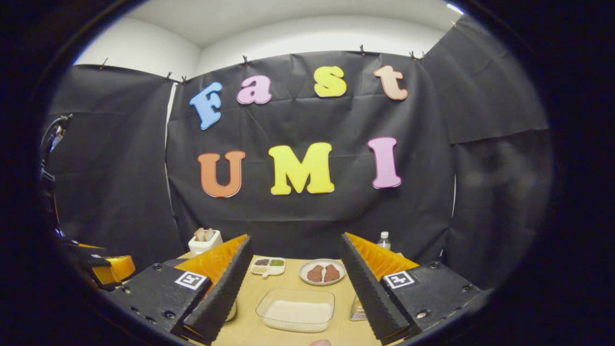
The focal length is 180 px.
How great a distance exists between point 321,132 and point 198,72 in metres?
1.893

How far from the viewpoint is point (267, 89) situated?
3.062 ft

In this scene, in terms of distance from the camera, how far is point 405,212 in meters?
0.855

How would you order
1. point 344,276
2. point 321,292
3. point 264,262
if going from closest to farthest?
point 321,292 → point 344,276 → point 264,262

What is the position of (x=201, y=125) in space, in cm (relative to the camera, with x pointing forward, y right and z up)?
(94.1, -69.3, 35.9)

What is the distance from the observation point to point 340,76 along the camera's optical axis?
0.920 metres

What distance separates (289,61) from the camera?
3.013 ft

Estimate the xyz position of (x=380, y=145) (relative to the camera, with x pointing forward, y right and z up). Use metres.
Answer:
(0.893, 0.414, 0.174)

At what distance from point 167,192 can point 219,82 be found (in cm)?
95.9

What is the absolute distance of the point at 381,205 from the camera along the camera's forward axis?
884 mm

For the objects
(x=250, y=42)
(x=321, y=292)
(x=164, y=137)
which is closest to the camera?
(x=321, y=292)

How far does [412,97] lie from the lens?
2.808ft

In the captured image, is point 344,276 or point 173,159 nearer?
point 344,276

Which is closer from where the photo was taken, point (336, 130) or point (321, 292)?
point (321, 292)

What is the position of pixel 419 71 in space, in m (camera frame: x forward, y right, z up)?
(0.845, 0.855, 0.838)

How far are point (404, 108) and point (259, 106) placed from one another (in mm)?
899

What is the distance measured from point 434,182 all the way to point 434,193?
0.075 metres

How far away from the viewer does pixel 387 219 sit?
2.865 feet

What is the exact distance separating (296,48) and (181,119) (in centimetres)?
132.9

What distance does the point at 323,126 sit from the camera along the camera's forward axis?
943 millimetres

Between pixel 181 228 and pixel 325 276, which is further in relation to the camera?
pixel 181 228

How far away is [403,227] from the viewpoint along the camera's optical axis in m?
0.849

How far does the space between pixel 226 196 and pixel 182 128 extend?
65.5 cm
